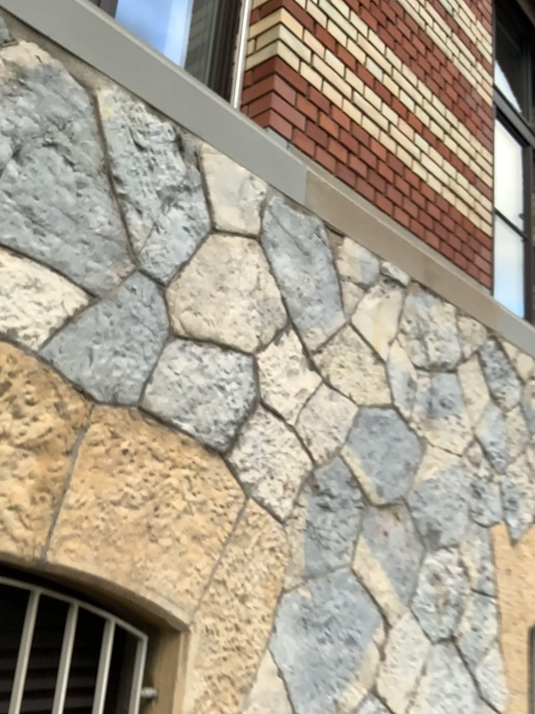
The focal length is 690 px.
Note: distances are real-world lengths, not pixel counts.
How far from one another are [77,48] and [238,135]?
1.87ft

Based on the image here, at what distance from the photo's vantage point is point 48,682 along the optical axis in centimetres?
171

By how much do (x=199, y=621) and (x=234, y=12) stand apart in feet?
7.07

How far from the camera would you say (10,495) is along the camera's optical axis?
1.44 m

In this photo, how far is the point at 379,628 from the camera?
2333 millimetres

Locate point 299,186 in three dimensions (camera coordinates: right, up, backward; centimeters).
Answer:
(11, 57, -231)

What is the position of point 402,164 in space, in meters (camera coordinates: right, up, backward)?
(0.60, 0.86, -3.08)

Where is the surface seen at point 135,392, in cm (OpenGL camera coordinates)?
(-33, -9, -173)

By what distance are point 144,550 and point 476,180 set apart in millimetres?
2844

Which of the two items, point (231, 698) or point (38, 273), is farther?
point (231, 698)

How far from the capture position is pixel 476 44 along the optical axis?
390 cm

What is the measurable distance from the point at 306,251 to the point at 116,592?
47.9 inches

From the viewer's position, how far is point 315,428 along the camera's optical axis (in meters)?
2.21

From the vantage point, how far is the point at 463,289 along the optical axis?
10.2 feet

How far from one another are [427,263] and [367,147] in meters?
0.55

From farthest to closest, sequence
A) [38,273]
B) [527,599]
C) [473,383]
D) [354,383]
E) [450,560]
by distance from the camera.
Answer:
[527,599]
[473,383]
[450,560]
[354,383]
[38,273]

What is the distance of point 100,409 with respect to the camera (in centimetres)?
163

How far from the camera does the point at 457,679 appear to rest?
263cm

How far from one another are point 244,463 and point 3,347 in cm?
77

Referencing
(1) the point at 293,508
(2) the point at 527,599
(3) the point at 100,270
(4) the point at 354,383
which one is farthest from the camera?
(2) the point at 527,599

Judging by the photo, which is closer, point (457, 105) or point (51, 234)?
point (51, 234)

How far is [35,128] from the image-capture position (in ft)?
5.27

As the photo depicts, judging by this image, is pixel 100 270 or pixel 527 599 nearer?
pixel 100 270
